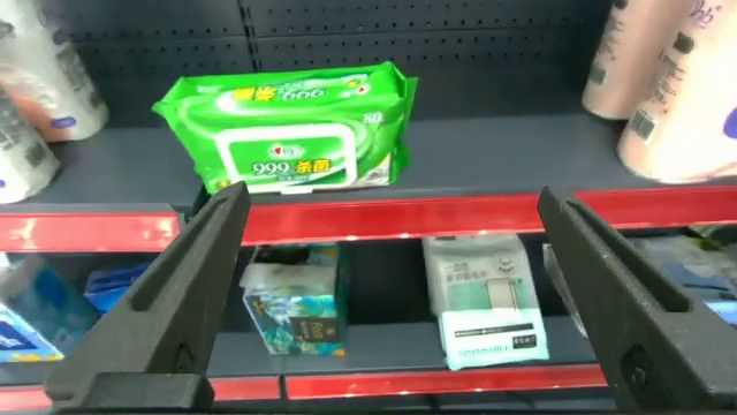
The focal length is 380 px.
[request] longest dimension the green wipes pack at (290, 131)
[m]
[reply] 0.189
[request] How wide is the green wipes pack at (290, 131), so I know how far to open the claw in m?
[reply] 0.109
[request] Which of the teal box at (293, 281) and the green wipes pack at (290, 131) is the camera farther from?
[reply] teal box
